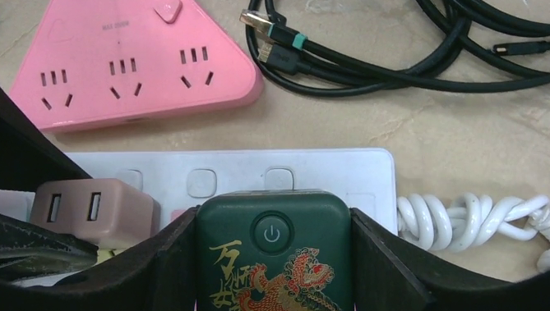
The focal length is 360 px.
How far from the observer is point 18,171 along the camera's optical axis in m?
0.149

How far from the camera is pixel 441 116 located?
0.216 meters

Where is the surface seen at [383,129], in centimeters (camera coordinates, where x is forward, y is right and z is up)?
(21.8, 6.7, 1.6)

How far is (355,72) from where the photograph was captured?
0.703 ft

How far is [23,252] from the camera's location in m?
0.120

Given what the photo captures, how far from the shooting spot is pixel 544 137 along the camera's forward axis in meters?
0.208

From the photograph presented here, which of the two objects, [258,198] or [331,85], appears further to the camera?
[331,85]

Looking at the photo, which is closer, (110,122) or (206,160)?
(206,160)

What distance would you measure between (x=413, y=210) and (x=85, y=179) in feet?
0.528

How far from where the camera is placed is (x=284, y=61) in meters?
0.217

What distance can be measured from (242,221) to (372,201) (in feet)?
0.271

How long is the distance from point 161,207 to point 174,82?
69mm

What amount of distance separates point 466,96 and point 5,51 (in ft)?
1.022

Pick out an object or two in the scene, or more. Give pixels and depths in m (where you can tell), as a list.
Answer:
- long white power strip (254, 166): 0.189 m
- pinkish-brown two-port USB plug (94, 212): 0.150 m
- white twisted cord (483, 224)
- pink triangular power strip (131, 64): 0.202 m
- dark green cube adapter (275, 273): 0.123 m

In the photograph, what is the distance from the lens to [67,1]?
0.203 meters

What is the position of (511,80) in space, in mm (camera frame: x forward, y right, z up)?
(213, 145, 46)

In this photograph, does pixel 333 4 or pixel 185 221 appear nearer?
pixel 185 221

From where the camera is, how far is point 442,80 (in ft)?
0.653
